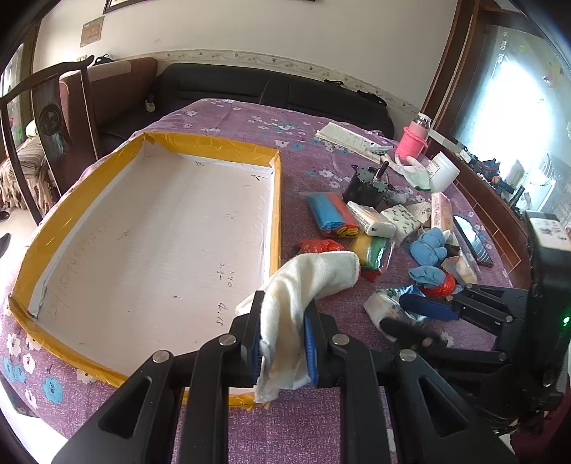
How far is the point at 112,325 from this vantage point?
4.92 inches

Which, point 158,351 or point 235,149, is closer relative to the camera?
point 158,351

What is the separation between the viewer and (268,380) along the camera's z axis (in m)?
0.091

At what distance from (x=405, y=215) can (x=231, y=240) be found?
0.876ft

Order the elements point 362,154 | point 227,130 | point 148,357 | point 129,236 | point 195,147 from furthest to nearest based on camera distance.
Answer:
point 362,154
point 227,130
point 195,147
point 129,236
point 148,357

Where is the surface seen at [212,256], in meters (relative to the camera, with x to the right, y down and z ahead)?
(-0.069, 0.015, 0.201)

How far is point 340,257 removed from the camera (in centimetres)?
12.8

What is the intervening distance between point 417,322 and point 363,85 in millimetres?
1914

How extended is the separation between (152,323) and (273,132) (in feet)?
1.591

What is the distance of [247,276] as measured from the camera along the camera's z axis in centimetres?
19.6

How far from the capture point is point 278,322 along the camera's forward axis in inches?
3.57

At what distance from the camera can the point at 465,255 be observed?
33.7cm

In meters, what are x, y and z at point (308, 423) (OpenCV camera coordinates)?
(0.017, 0.130, 0.115)

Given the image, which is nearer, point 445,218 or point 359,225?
point 359,225

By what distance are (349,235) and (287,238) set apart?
7.6 centimetres

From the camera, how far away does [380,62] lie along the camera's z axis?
1238 millimetres

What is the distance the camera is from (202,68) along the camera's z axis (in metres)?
1.151
